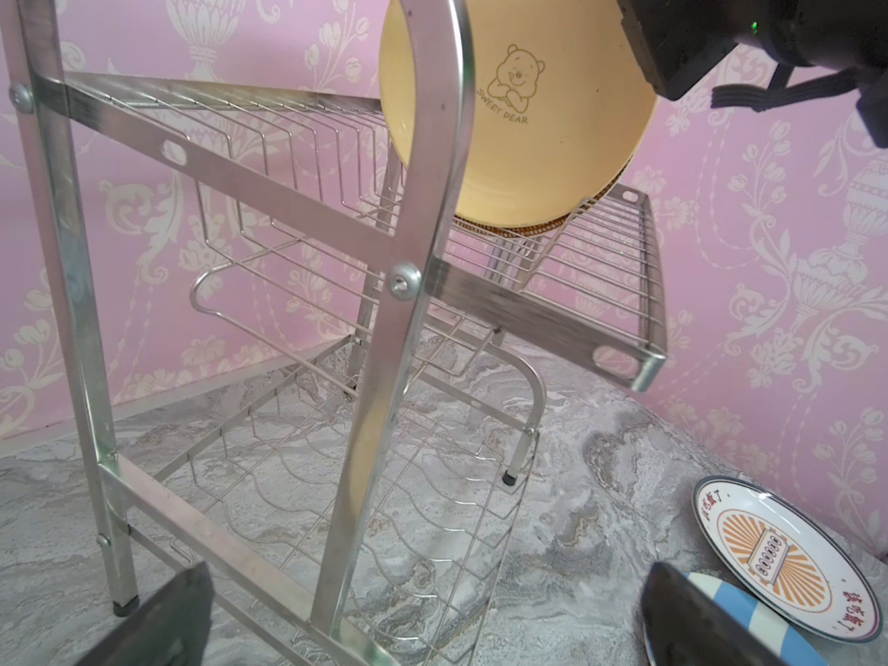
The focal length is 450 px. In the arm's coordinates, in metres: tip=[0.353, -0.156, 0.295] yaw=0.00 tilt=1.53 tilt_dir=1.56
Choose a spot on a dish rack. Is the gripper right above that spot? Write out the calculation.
Dish rack: at (346, 496)
Going straight down, the gripper lands: below the image
Error right in the image ≈ -0.020 m
Error up in the image ≈ 0.060 m
Image right, in the arm's axes = (cos(yaw), sin(yaw)) = (cos(0.00), sin(0.00)) = (1.000, 0.000)
Image up, in the arm's axes = (-sin(yaw), cos(yaw)) = (0.000, 1.000)
Move = error right × image right + error up × image up = -0.020 × (1.000, 0.000) + 0.060 × (0.000, 1.000) = (-0.020, 0.060) m
Target = tip + move = (0.353, -0.156) + (-0.020, 0.060) = (0.333, -0.096) m
Distance to move = √((-0.020)² + 0.060²) = 0.063 m
Lined up (within 0.02 m)? 0.063 ≥ 0.02, so no
